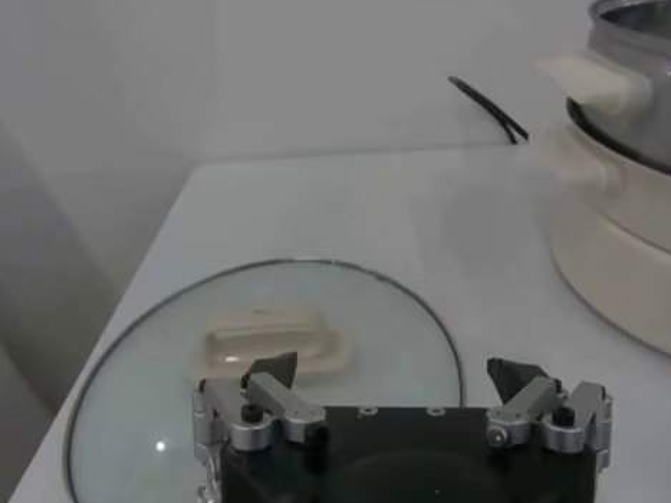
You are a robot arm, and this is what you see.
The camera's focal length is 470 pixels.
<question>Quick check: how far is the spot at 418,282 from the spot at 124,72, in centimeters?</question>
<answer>44.8 centimeters</answer>
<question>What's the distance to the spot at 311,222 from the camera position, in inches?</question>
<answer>21.4 inches</answer>
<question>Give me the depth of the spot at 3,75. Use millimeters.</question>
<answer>598 millimeters</answer>
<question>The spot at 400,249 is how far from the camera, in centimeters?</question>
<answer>49.2 centimeters</answer>
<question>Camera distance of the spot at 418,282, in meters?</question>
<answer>0.451 meters</answer>
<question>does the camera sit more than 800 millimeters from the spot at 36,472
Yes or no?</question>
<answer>no</answer>
